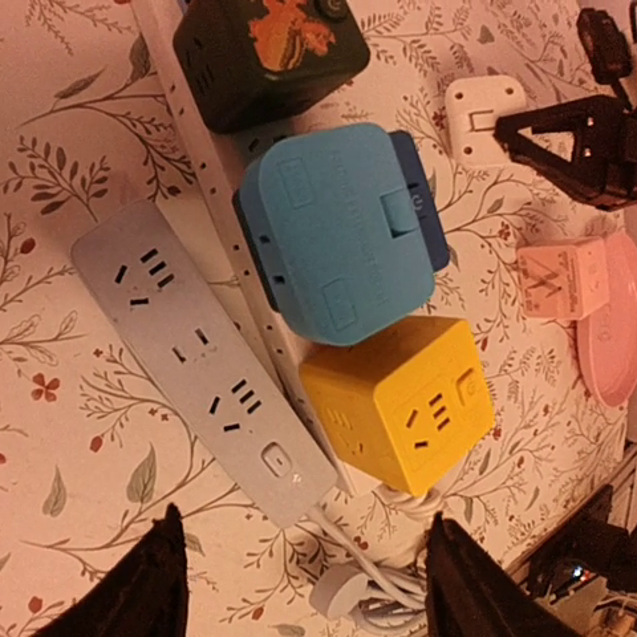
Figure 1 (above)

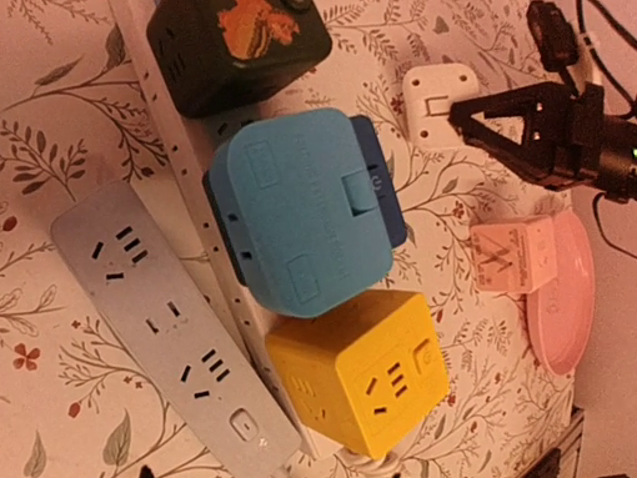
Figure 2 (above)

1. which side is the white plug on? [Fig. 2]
left
